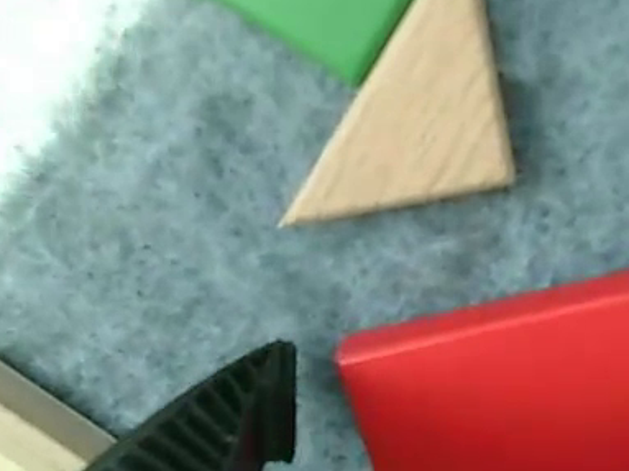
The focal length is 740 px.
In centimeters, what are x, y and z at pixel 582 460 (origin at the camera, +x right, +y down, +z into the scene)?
(4.0, 3.3, 10.9)

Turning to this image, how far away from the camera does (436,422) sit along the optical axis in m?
0.11

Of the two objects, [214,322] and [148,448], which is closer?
[148,448]

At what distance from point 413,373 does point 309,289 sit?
0.02m

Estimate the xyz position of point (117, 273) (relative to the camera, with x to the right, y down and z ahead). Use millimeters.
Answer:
(-33, 6, 127)

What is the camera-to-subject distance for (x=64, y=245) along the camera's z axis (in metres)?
0.13

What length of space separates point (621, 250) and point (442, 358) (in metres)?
0.03

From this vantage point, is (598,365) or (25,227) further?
(25,227)

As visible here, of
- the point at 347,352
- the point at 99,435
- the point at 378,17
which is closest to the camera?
the point at 378,17

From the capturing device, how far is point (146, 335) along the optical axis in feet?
0.43

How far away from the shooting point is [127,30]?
0.11 metres

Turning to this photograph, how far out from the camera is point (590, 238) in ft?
0.36

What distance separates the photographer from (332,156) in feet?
0.34

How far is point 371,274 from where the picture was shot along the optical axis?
0.385 feet

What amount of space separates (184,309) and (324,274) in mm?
26

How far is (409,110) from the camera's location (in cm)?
9.9

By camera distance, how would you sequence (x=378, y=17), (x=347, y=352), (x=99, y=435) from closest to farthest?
(x=378, y=17), (x=347, y=352), (x=99, y=435)

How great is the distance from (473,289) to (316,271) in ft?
0.08

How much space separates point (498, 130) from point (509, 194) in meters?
0.01

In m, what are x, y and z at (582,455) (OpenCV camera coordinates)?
(0.040, 0.033, 0.109)

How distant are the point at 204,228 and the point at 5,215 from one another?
3.5cm

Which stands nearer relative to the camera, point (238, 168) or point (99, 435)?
point (238, 168)

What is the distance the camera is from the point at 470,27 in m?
0.09
